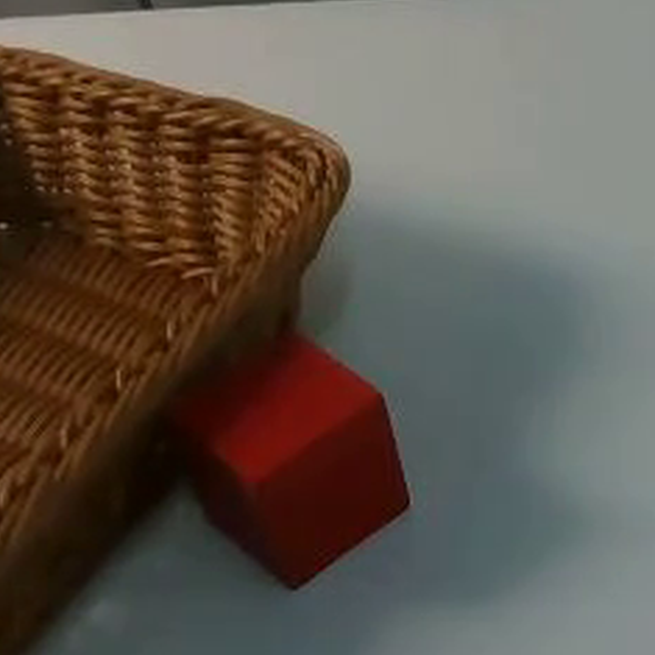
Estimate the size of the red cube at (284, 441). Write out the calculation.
True size ~ 6.5 cm
Edges: (234, 365), (353, 544)
Apparent size = sqrt((353 - 234)**2 + (544 - 365)**2) = 215 px
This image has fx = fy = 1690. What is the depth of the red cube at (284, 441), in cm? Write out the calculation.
Distance from the camera = focal length * true size / apparent size = 1690 * 6.5 / 215 = 51.1 cm
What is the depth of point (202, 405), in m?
0.51
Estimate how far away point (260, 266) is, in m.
0.52
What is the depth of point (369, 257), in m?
0.63
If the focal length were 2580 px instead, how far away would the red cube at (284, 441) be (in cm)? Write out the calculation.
Distance from the camera = focal length * true size / apparent size = 2580 * 6.5 / 215 = 78.0 cm
